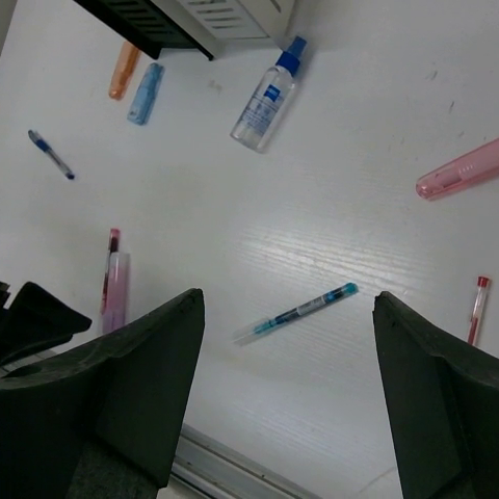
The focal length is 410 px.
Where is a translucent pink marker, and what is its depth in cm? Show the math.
Pixel: (496, 158)
Edges: (463, 156), (473, 183)
Apparent span = √((473 - 463)² + (183 - 156)²) = 29 px
Physical span ≈ 2.5 cm
Distance from the camera = focal length × physical span / apparent span = 410 × 2.5 / 29 = 35.3 cm
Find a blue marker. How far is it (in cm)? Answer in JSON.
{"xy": [251, 333], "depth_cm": 42.1}
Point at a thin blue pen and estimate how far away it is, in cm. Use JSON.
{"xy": [34, 135], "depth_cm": 65.2}
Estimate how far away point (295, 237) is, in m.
0.415
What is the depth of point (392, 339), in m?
0.118
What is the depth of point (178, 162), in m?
0.505
